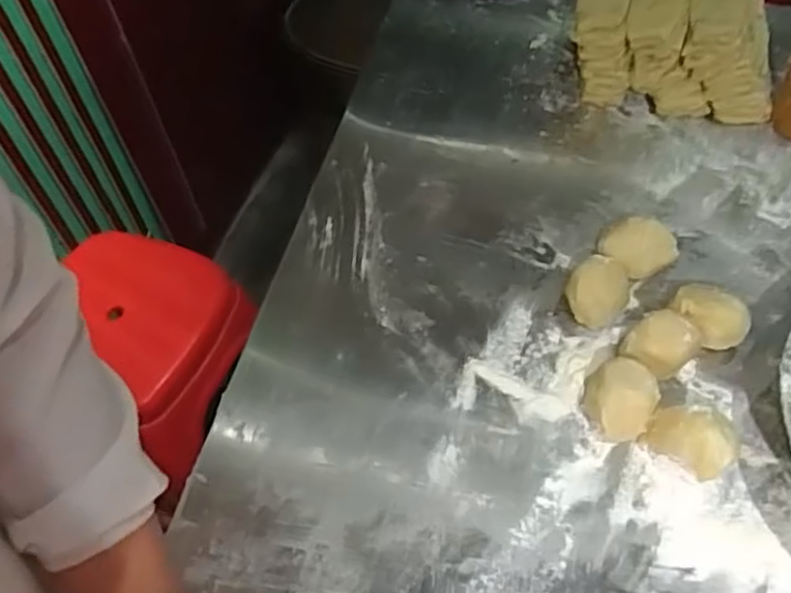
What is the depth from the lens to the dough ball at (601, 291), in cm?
61.3
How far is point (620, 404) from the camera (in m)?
0.533
